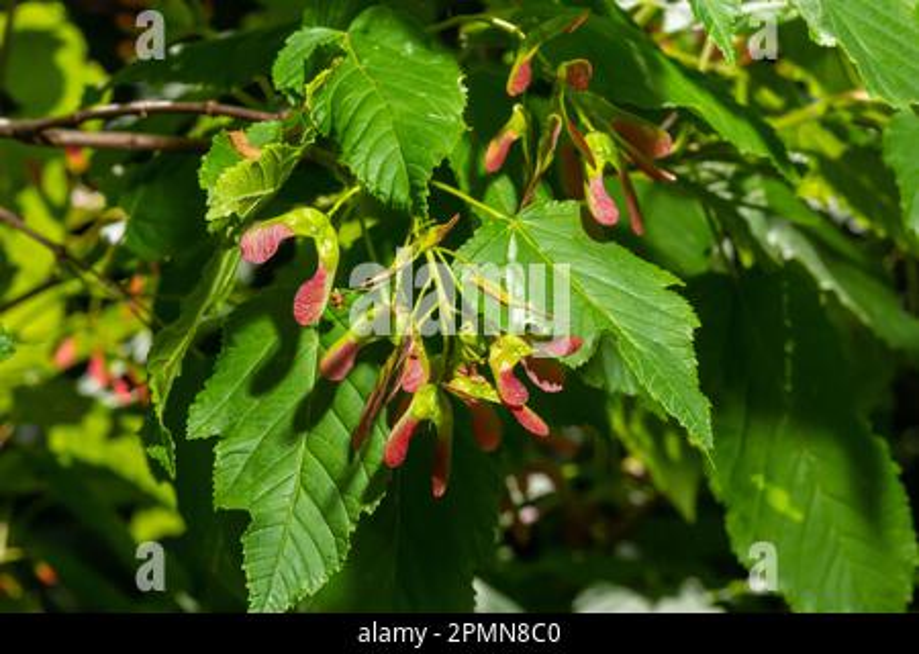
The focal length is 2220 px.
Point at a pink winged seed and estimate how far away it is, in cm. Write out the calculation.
Pixel: (311, 299)
Edges: (303, 325), (323, 268)
Span in pixels = sqrt((323 - 303)**2 + (325 - 268)**2) = 60 px
Actual span ~ 1.3 cm
Depth = focal length * actual span / span in pixels = 2220 * 1.3 / 60 = 48.1 cm
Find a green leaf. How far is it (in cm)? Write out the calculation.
Pixel: (286, 450)
Edges: (270, 291), (303, 593)
Span in pixels = sqrt((303 - 270)**2 + (593 - 291)**2) = 304 px
Actual span ~ 6.6 cm
Depth = focal length * actual span / span in pixels = 2220 * 6.6 / 304 = 48.2 cm
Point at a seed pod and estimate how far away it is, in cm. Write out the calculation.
Pixel: (325, 250)
Edges: (278, 217), (325, 305)
Span in pixels = sqrt((325 - 278)**2 + (305 - 217)**2) = 100 px
Actual span ~ 2.1 cm
Depth = focal length * actual span / span in pixels = 2220 * 2.1 / 100 = 46.6 cm
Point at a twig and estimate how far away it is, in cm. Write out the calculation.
Pixel: (109, 139)
Edges: (1, 135), (207, 146)
Span in pixels = sqrt((207 - 1)**2 + (146 - 135)**2) = 206 px
Actual span ~ 5.2 cm
Depth = focal length * actual span / span in pixels = 2220 * 5.2 / 206 = 56.0 cm
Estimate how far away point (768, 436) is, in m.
0.603
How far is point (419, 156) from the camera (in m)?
0.451
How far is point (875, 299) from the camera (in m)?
0.672
